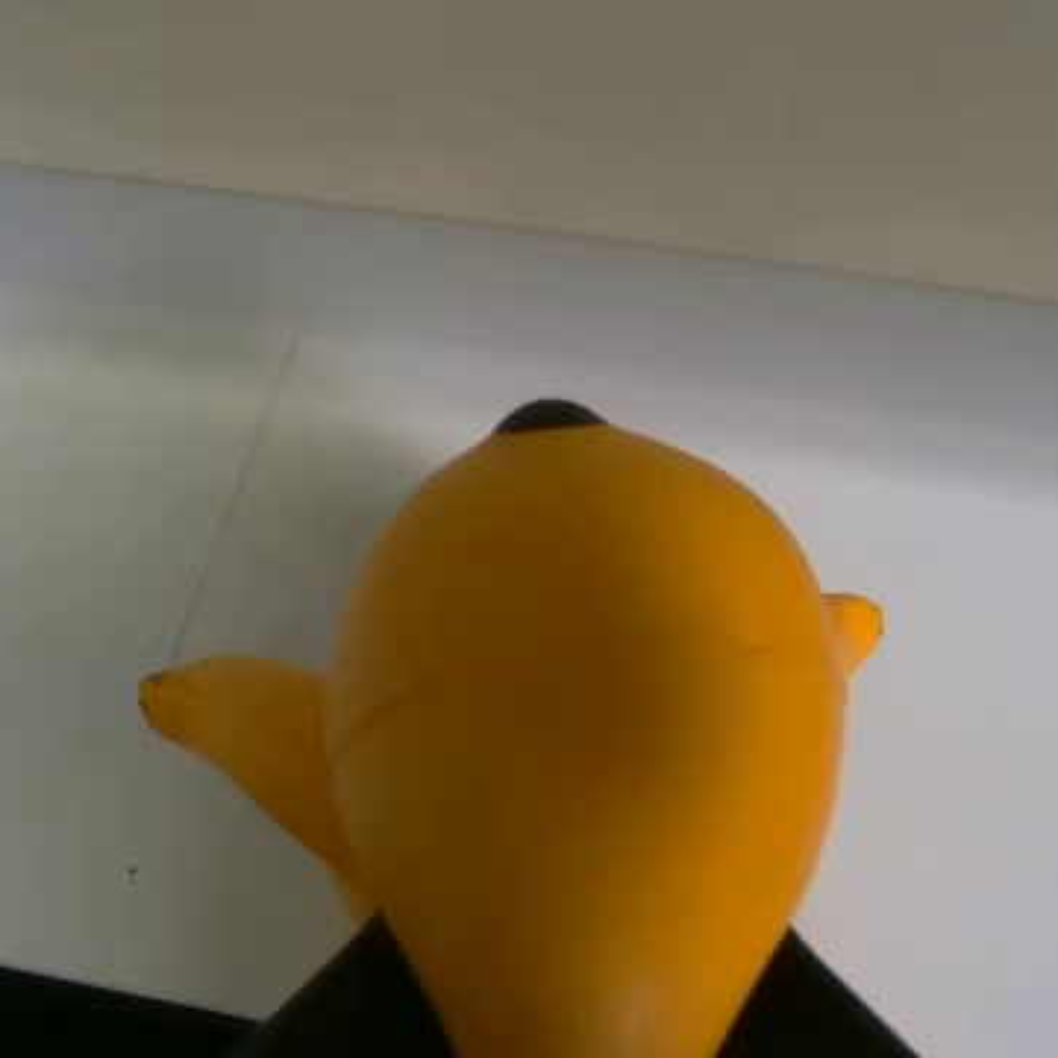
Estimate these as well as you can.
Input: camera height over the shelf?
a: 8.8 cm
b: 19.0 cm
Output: b
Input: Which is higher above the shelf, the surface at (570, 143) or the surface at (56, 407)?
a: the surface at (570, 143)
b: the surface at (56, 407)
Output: a
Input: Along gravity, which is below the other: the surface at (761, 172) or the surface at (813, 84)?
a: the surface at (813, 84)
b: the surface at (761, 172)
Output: b
